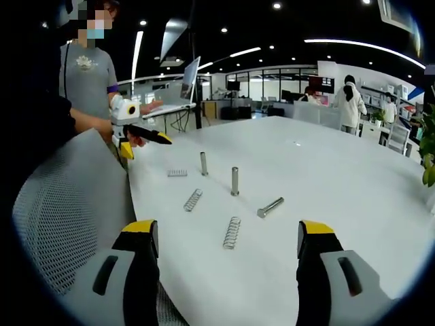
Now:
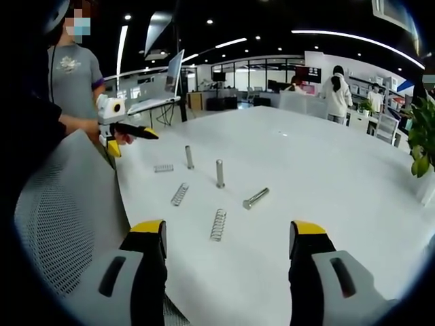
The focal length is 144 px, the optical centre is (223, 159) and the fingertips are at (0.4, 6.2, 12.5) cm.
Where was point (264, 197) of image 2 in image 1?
[278, 206]
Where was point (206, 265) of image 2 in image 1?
[217, 273]
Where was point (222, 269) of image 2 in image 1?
[233, 277]
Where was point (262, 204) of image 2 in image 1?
[276, 213]
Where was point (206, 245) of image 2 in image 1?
[219, 253]
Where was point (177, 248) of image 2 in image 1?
[188, 255]
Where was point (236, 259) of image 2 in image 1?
[248, 267]
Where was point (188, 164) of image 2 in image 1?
[202, 171]
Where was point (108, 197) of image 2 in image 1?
[118, 199]
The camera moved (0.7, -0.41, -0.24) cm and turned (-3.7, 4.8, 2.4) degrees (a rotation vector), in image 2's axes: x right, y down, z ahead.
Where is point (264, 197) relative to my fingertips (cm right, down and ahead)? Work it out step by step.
In image 1: (278, 206)
Lens distortion: small
Without the rotation = (278, 206) rotated by (3.7, -4.8, -2.4) degrees = (265, 193)
Parallax in y = 193 − 197 = -4 px, too small to triangulate
Depth ≈ 24.9 cm
Right of the camera ≈ 7.3 cm
Down from the camera ≈ 6.9 cm
Offset = (right, down, depth) − fingertips = (7.3, 6.9, 24.9) − (0.4, 6.2, 12.5) = (6.9, 0.7, 12.4) cm
Between the fingers? no
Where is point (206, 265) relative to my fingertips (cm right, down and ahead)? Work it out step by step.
In image 1: (217, 273)
Lens distortion: too large to triangulate
Depth ≈ 14.3 cm
Right of the camera ≈ -2.1 cm
Down from the camera ≈ 13.2 cm
Offset = (right, down, depth) − fingertips = (-2.1, 13.2, 14.3) − (0.4, 6.2, 12.5) = (-2.5, 7.0, 1.8) cm
Between the fingers? no
